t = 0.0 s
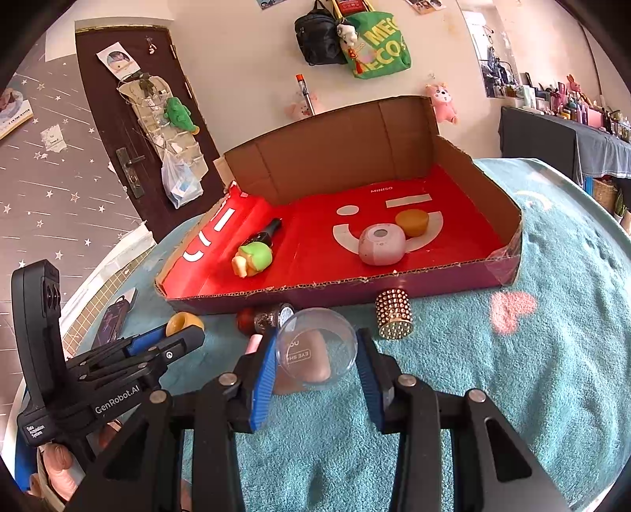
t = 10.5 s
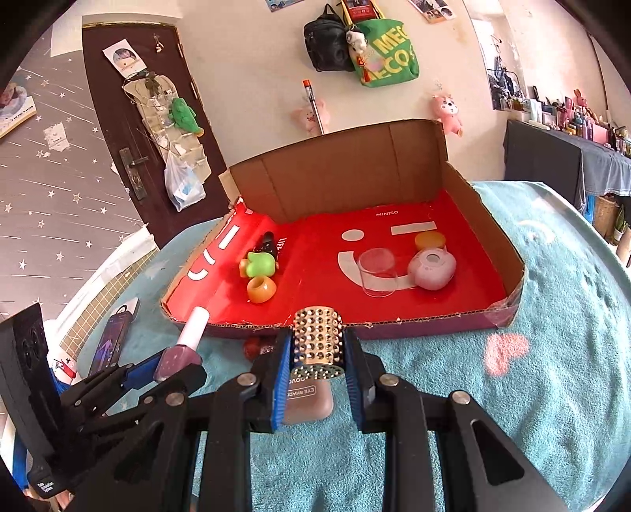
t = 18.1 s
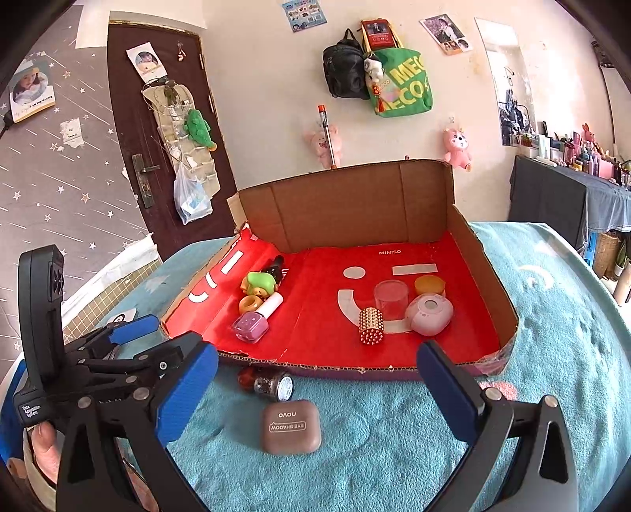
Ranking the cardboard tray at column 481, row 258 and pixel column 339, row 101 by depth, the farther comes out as pixel column 339, row 101.
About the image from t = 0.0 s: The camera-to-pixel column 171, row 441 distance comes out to 0.050 metres.
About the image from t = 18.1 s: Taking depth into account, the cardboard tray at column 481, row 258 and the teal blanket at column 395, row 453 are 0.193 metres apart.
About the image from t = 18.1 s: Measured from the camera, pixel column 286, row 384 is 0.201 metres away.
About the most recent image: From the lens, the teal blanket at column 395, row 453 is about 0.137 metres away.
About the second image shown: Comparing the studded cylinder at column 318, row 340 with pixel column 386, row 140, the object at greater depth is pixel column 386, row 140.
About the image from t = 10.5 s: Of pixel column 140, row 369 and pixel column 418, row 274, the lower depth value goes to pixel column 140, row 369.
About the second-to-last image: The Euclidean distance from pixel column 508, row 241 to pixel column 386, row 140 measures 0.243 metres.
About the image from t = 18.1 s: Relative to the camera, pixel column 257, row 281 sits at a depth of 0.317 metres.
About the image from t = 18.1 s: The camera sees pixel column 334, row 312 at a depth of 0.283 metres.
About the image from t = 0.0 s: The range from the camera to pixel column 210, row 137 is 1.298 metres.
